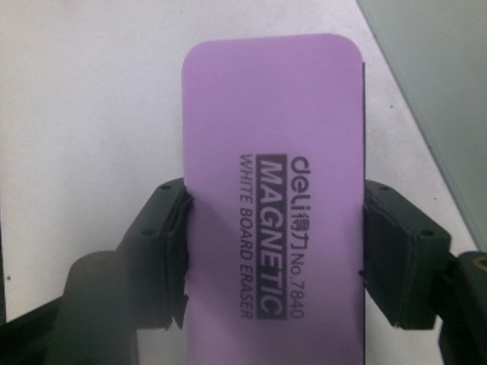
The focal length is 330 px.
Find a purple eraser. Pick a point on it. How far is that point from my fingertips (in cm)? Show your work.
Where the fingertips would meet: pixel (267, 201), depth ~ 11.2 cm
Purple eraser: pixel (274, 140), depth ~ 8.0 cm
Ahead = object depth - fingertip depth = 8.0 - 11.2 = -3.2 cm
Right of the fingertips ~ -0.1 cm
Down from the fingertips ~ -1.7 cm
Straight-line distance = sqrt(ahead**2 + right**2 + down**2) = sqrt((-3.2)**2 + (-0.1)**2 + (-1.7)**2) = 3.6 cm
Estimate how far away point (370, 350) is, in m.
0.12
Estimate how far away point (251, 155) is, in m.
0.08
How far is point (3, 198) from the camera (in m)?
0.15
